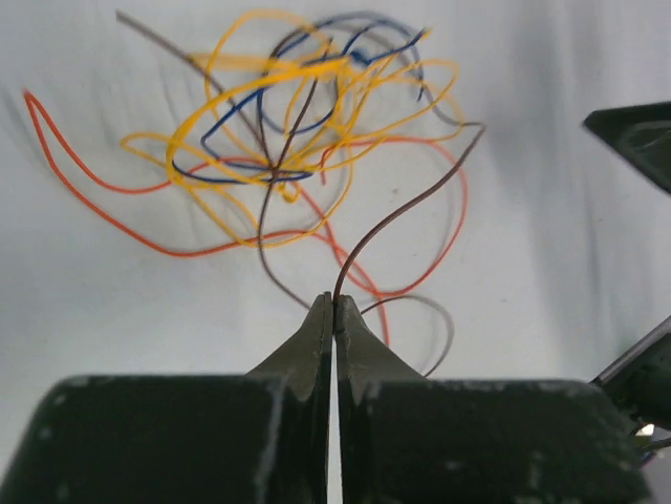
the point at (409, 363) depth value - 29 cm
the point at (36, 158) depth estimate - 17 cm
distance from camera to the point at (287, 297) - 24 cm
